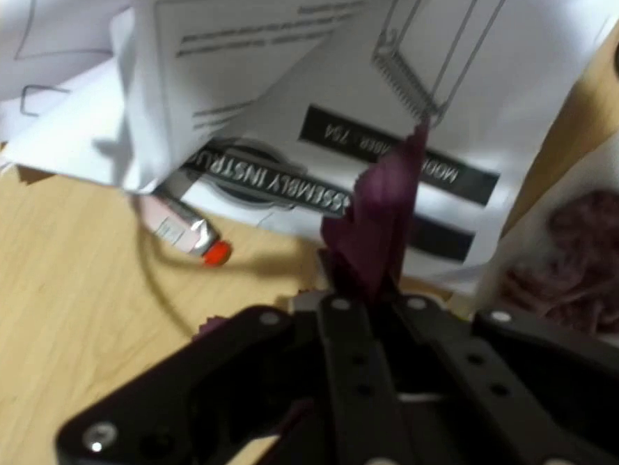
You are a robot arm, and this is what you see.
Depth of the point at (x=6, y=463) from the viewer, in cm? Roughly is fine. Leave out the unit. 34
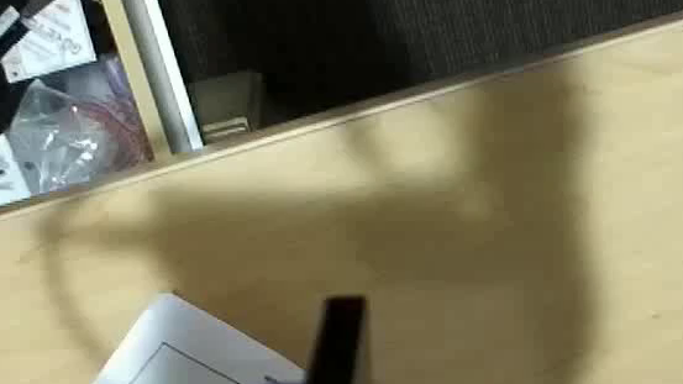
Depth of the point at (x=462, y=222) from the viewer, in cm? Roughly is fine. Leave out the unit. 53
